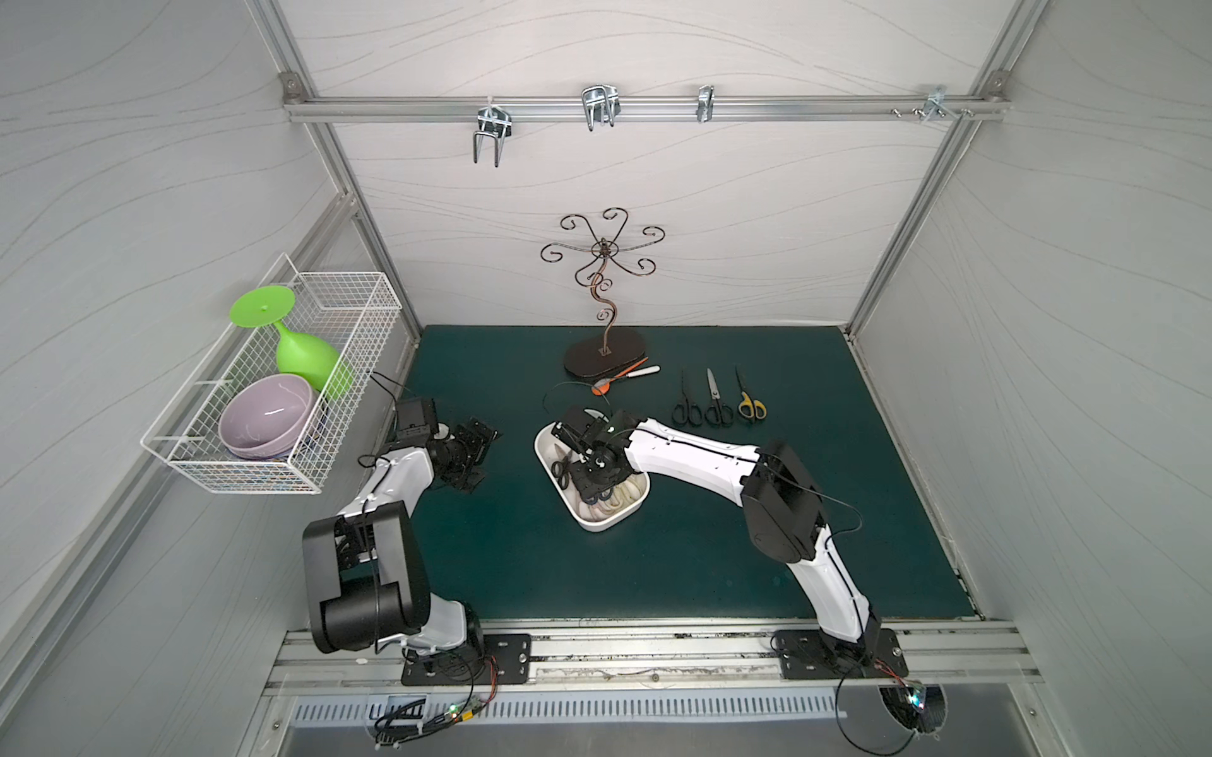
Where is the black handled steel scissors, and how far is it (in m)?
(720, 413), 1.058 m
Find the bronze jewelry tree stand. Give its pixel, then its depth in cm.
(608, 352), 116.9 cm
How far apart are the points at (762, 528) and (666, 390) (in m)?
0.60
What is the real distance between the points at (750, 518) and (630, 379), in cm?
63.5
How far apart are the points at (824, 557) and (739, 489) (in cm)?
16.2
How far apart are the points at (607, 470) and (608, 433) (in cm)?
5.5
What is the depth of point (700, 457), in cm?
58.4
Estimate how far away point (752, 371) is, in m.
1.16
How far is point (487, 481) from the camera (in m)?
0.89
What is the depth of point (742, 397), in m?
1.10
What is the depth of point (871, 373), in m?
1.22
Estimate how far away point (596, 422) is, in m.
0.73
